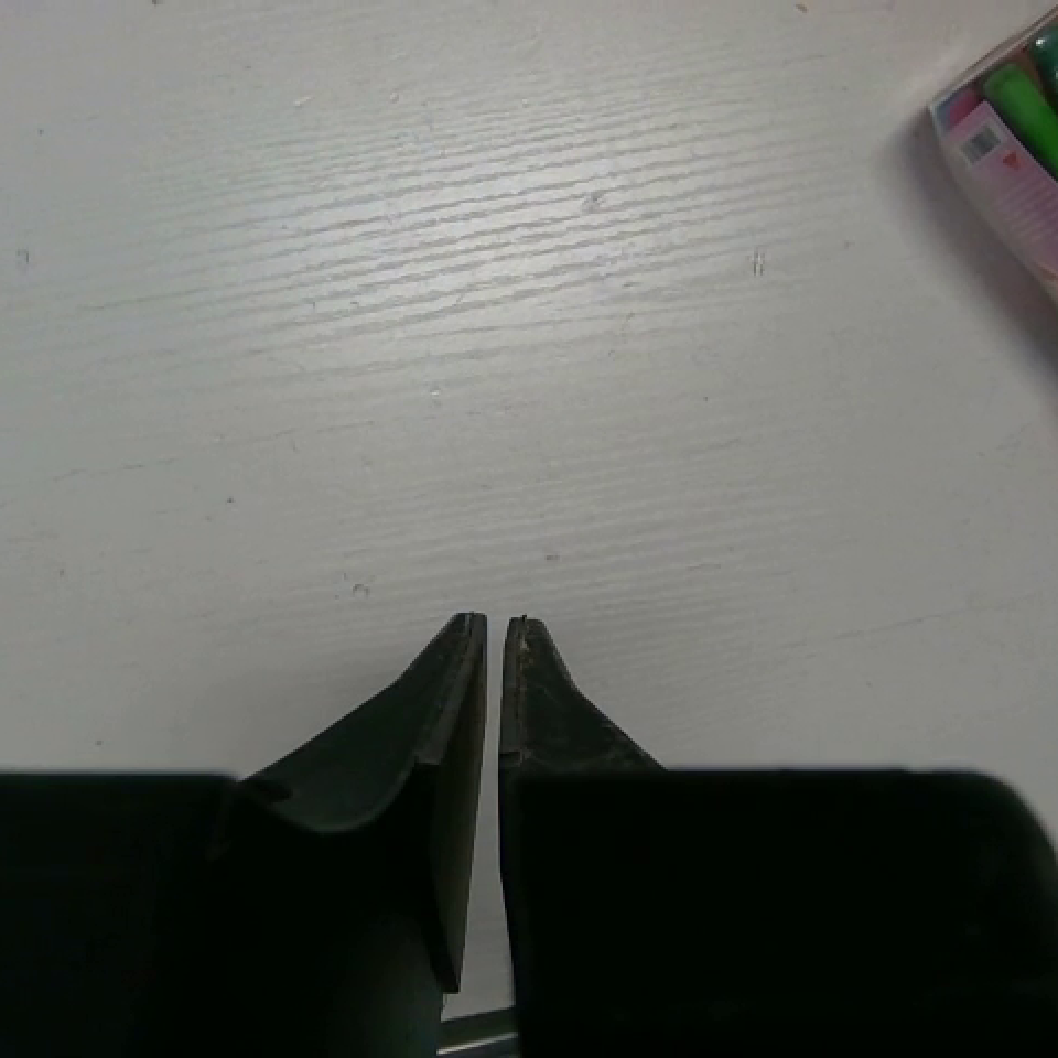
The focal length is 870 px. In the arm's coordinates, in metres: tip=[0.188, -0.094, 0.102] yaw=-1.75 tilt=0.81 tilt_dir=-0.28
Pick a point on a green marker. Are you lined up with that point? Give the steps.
Green marker: pixel (1012, 93)
Spot straight below the gripper: (476, 571)
Error right in the picture ≈ 0.125 m
Error up in the picture ≈ 0.117 m
Picture right, in the arm's axes = (cos(yaw), sin(yaw)) = (cos(-1.75), sin(-1.75)) = (-0.178, -0.984)
Picture up, in the arm's axes = (-sin(yaw), cos(yaw)) = (0.984, -0.178)
Move = error right × picture right + error up × picture up = 0.125 × (-0.178, -0.984) + 0.117 × (0.984, -0.178) = (0.093, -0.144) m
Goal = tip + move = (0.188, -0.094) + (0.093, -0.144) = (0.281, -0.238) m
Distance to move = √(0.093² + (-0.144)²) = 0.171 m
Lined up (within 0.02 m)? 0.171 ≥ 0.02, so no
